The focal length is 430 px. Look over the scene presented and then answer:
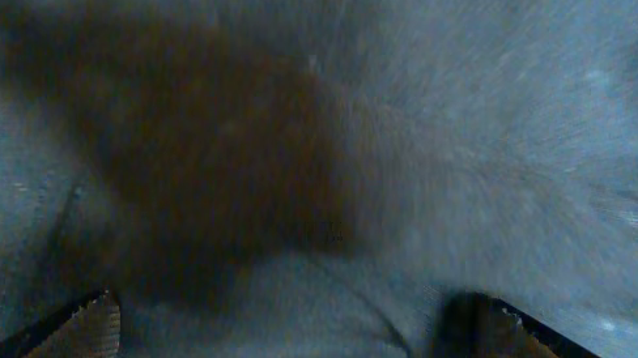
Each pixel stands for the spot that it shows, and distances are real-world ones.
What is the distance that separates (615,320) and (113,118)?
5.10 inches

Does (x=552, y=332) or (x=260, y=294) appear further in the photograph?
(x=260, y=294)

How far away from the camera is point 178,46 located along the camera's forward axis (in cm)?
9.2

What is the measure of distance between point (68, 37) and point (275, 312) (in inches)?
3.08

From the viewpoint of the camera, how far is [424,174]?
0.10 meters

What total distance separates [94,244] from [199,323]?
0.03 meters

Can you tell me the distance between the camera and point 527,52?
0.10 metres

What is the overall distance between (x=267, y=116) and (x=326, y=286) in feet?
0.14

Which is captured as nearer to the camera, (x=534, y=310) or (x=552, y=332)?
(x=552, y=332)

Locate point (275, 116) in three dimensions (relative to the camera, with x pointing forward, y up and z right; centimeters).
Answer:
(9.6, 1.4, -1.0)

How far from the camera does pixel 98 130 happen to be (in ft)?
0.30

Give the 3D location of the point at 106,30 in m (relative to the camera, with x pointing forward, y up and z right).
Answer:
(0.090, 0.033, -0.047)

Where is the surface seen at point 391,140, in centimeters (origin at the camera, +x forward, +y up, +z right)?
(9.9, 0.9, 1.7)

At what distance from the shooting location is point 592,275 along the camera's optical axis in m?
0.10

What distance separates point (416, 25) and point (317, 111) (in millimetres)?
29

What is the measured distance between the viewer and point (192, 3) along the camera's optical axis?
0.09 m

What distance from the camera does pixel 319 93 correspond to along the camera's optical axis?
0.315 ft

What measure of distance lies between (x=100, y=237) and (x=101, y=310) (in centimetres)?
1.7

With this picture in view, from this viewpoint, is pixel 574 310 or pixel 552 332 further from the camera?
pixel 574 310

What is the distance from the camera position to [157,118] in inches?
3.68

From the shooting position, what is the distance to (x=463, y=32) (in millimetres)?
96
